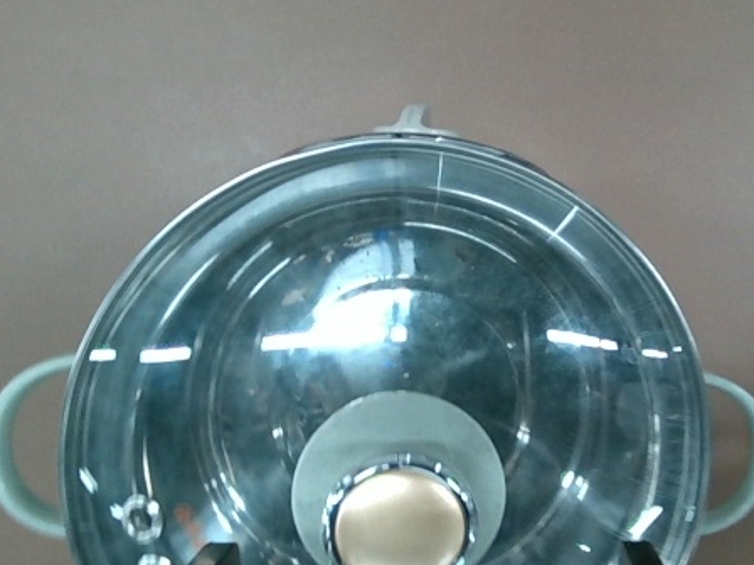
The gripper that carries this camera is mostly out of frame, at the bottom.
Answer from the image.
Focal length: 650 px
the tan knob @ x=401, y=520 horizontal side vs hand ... left
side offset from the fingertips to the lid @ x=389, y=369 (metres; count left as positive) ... 0.022
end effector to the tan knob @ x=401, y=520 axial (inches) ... 1.2
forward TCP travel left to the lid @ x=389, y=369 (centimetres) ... 9.4
